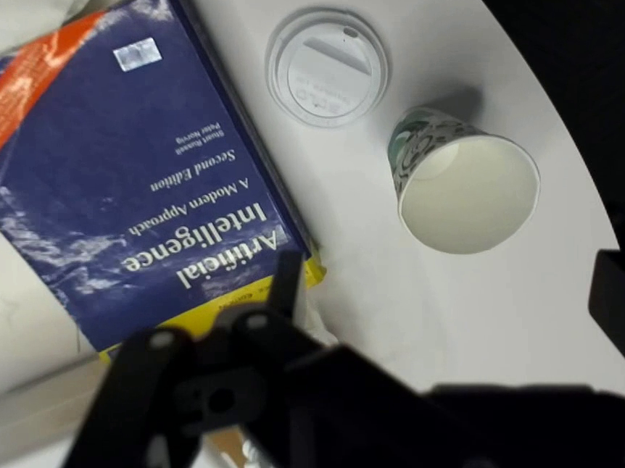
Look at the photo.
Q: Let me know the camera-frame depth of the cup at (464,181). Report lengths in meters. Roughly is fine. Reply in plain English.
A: The cup at (464,181) is at a depth of 0.36 m.
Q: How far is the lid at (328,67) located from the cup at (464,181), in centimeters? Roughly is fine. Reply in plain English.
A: A string stretched from the lid at (328,67) to the cup at (464,181) would measure 12 cm.
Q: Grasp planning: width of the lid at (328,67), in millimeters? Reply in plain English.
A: The estimated width of the lid at (328,67) is 84 mm.
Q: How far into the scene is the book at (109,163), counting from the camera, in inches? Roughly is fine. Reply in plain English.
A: The book at (109,163) sits 14 in from the camera.
